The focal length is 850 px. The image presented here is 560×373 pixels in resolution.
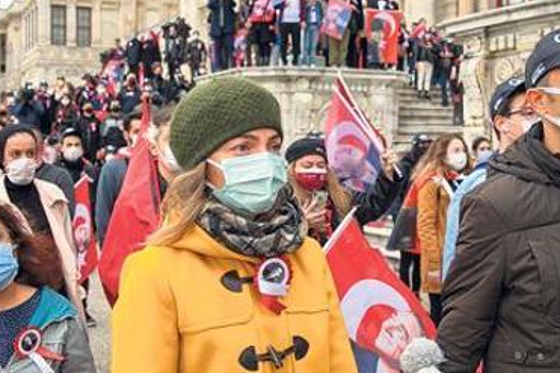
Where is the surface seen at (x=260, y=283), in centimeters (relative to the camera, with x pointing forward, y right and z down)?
(226, -5, 26)

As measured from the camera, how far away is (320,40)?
17.2 meters

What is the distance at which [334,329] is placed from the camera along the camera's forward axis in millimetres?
2457

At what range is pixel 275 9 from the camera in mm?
17155

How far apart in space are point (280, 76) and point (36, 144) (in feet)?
36.5

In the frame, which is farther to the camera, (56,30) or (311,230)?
(56,30)

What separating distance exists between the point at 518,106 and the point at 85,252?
4515 millimetres

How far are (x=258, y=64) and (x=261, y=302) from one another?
638 inches

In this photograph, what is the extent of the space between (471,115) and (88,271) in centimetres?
526

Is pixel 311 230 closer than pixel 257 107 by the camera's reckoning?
No

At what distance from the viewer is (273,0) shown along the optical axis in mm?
17089

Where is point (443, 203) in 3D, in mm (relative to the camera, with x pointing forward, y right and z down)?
(6657, 1299, 132)

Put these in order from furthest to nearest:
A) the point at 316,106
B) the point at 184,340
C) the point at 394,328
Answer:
the point at 316,106 > the point at 394,328 > the point at 184,340

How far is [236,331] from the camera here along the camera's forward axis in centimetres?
223

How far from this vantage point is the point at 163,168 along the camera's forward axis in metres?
5.46

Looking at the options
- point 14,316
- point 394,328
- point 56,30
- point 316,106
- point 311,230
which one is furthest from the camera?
point 56,30

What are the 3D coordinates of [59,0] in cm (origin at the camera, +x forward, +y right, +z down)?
(6142, -1567, -1329)

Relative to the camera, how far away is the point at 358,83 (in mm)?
16529

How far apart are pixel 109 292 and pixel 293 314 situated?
299cm

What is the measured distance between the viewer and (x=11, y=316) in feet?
10.00

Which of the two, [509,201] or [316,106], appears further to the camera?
[316,106]

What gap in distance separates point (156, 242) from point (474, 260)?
0.91 metres

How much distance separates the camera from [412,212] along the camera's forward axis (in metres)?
7.20
